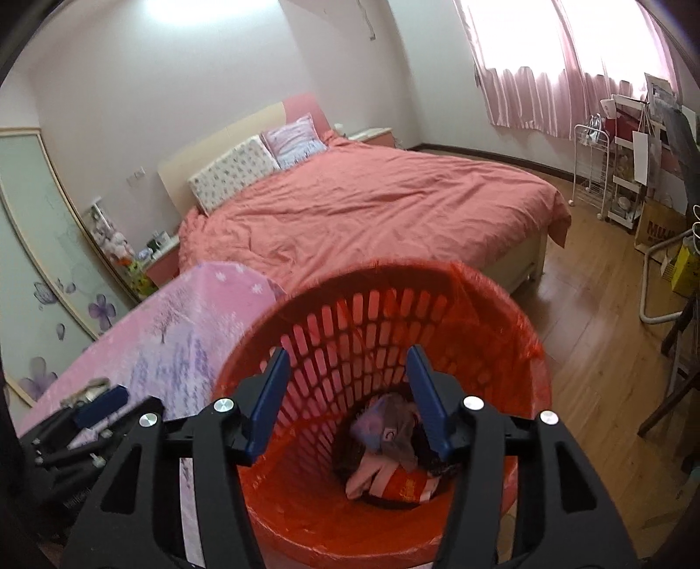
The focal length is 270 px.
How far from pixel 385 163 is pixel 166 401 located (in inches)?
52.93

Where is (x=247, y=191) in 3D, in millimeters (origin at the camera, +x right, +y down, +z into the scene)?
(-717, -660, 1726)

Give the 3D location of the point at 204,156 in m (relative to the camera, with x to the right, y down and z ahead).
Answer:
(-1.132, -0.995, 1.708)

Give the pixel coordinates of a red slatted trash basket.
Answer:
(363, 315)

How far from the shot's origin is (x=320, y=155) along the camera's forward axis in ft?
5.93

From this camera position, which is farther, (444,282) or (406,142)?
(406,142)

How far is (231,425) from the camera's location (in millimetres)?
69

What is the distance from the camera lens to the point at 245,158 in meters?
1.75

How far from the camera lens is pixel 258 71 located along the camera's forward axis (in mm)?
1632

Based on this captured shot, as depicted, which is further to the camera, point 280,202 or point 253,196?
point 253,196

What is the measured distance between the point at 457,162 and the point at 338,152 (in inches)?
38.40

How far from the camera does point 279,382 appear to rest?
102 millimetres

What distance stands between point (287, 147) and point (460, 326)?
2049 mm

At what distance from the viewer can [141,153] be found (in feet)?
4.84

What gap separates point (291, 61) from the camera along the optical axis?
67.03 inches

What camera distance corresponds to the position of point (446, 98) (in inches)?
79.28

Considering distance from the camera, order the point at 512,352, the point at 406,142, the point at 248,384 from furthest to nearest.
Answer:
the point at 406,142 > the point at 512,352 > the point at 248,384

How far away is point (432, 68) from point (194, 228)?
2.50 metres
